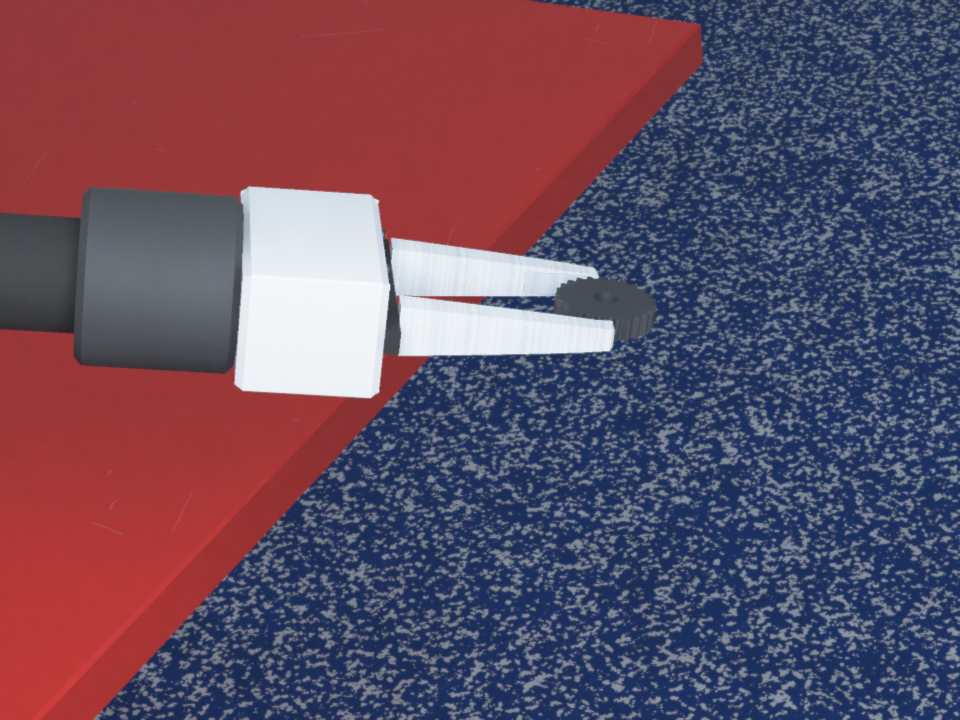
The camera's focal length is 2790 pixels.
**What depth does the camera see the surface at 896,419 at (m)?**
2.68 meters

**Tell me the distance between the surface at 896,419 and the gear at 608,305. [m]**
1.62 meters

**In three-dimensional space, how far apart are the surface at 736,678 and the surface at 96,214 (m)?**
1.40 meters

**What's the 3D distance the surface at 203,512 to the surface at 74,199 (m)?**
0.34 meters

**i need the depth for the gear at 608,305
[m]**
1.10 meters

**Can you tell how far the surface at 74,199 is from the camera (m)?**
1.62 meters

